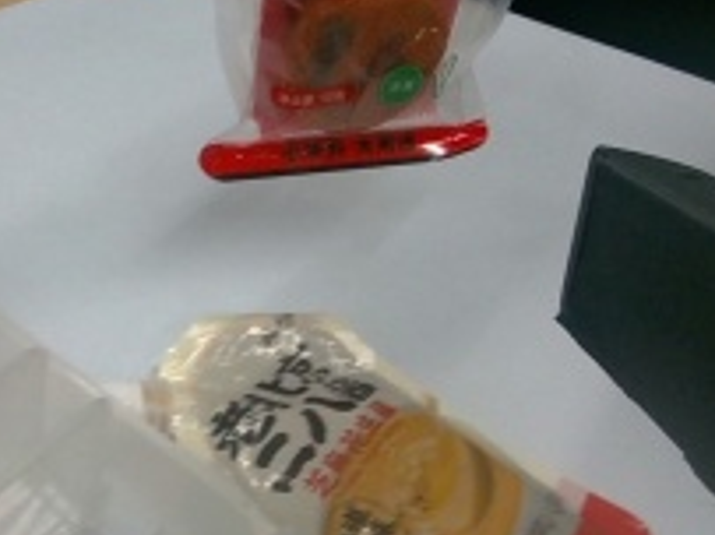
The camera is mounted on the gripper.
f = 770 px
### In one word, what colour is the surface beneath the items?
White

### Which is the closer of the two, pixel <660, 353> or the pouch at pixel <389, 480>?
Going with pixel <660, 353>.

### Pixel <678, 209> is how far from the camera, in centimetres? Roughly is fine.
It's roughly 8 cm from the lens.

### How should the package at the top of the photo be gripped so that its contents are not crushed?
Gently, by its sealed edge

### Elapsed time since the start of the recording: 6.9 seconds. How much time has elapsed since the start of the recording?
The elapsed time is 6.9 seconds.

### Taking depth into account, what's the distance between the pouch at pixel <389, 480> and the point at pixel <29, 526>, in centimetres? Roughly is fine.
About 11 cm apart.

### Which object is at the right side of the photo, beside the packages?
A dark, box-like object

